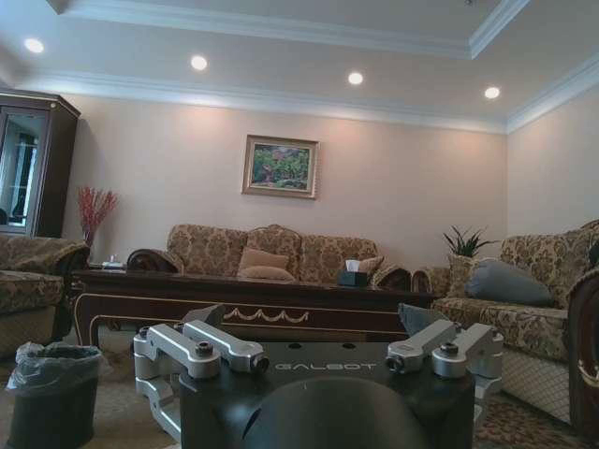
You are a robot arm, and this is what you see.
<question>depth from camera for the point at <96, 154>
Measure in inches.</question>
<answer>152.4 in.</answer>
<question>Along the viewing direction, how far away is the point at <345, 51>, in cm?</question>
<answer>324.6 cm.</answer>
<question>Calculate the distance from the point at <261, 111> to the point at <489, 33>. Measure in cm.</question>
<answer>227.6 cm.</answer>
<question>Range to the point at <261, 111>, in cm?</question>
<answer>407.5 cm.</answer>
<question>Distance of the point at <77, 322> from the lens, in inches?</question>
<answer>64.1 in.</answer>
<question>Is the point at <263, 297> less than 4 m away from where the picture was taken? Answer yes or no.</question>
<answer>Yes.</answer>
